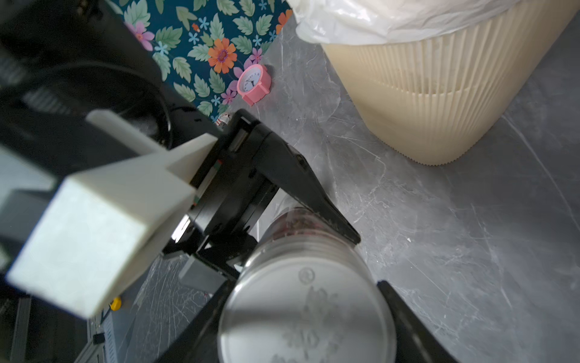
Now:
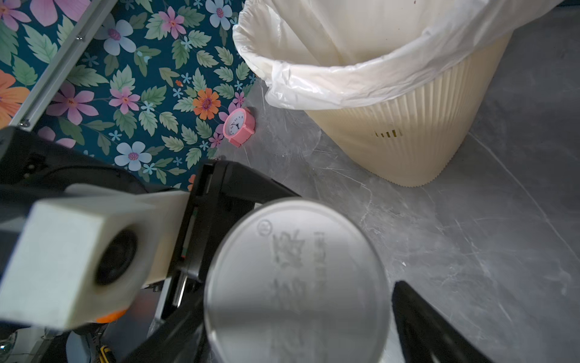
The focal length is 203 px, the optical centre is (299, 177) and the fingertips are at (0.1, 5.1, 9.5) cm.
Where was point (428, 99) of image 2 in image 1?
[490, 42]
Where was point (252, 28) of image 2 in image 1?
out of view
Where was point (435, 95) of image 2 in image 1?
[499, 37]
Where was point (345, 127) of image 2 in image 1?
[376, 79]
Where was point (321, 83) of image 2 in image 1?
[369, 4]
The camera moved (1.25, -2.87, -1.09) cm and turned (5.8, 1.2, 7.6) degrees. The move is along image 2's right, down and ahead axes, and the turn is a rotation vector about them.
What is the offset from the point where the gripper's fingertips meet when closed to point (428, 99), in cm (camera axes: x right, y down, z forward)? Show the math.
In image 1: (490, 42)
Lens distortion: small
Corrected for the turn = (490, 42) rotated by (-5.8, -1.2, -7.6) degrees = (454, 51)
Parallax in y = 51 - 99 = -48 px
Pixels from centre = 51 - 177 = -126 px
Depth = (focal length × move down - pixels from centre × move ahead) / parallax = (203 × (-2.87) - (-126) × (-1.09)) / (-48) = (-582.61 - 137.34) / (-48) = -719.95 / (-48) = 15.0 cm
Right of the camera ≈ 9.5 cm
Down from the camera ≈ -5.3 cm
Offset = (right, down, depth) - fingertips = (9.5, -5.3, 15.0) - (0.1, 5.1, 9.5) = (9.4, -10.4, 5.5) cm
Between the fingers? no
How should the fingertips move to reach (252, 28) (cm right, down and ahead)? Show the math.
In image 1: out of view, so can't triangulate
Depth ≈ 23.1 cm
Right of the camera ≈ -5.4 cm
Down from the camera ≈ -15.8 cm
Offset = (right, down, depth) - fingertips = (-5.4, -15.8, 23.1) - (0.1, 5.1, 9.5) = (-5.5, -20.9, 13.6) cm
Between the fingers? no
